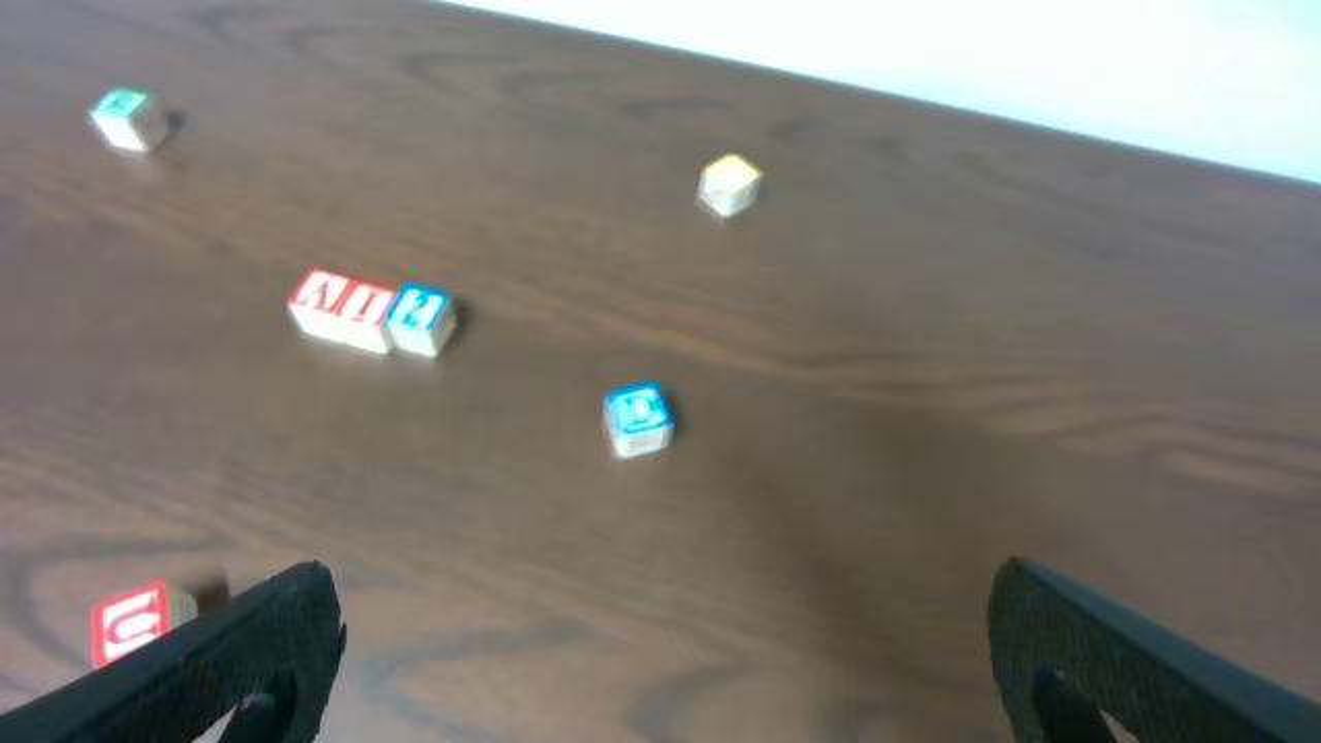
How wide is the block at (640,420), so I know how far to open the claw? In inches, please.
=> 1.5
